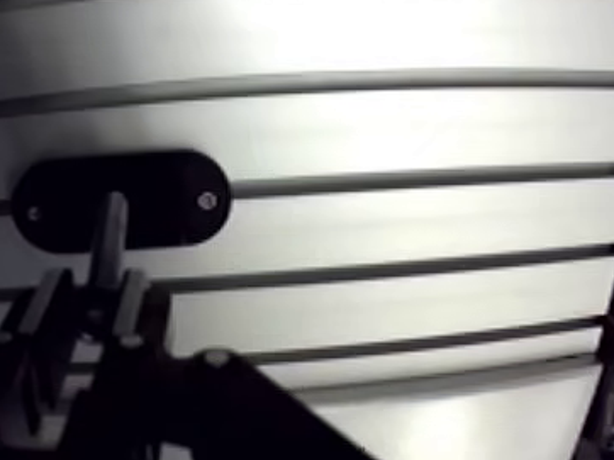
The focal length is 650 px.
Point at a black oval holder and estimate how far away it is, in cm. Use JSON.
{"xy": [175, 187], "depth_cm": 29.6}
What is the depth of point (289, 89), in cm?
29.2
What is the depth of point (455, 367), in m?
0.36
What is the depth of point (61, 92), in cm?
29.1
